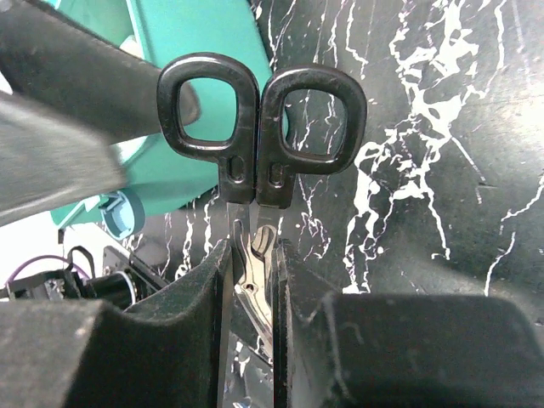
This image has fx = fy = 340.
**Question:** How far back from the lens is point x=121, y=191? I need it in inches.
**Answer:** ~9.4 inches

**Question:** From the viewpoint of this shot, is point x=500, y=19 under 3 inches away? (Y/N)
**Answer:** N

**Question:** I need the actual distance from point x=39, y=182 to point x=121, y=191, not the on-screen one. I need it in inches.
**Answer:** ~6.6 inches

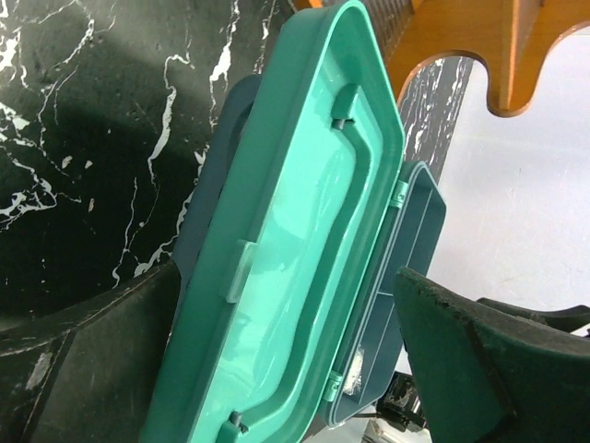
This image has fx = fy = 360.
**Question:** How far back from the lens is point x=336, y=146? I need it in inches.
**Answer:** ~7.9 inches

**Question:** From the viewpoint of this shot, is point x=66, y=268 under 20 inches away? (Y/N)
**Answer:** Y

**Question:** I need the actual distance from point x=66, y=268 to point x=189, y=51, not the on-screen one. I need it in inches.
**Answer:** ~6.1 inches

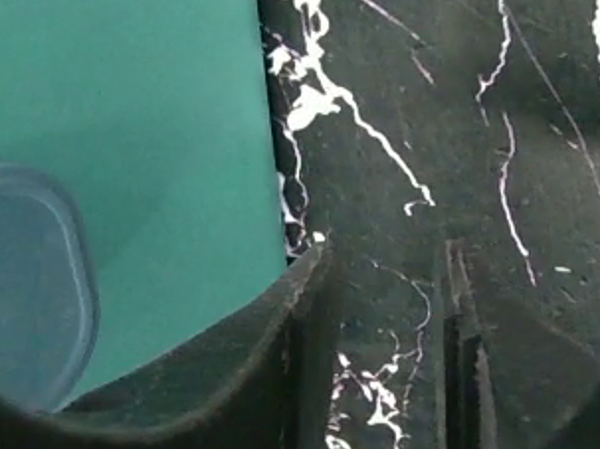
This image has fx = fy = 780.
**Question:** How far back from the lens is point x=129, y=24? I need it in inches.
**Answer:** ~6.9 inches

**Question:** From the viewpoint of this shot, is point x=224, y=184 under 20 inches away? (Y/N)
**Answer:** Y

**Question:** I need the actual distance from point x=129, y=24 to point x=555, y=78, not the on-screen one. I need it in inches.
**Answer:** ~4.2 inches

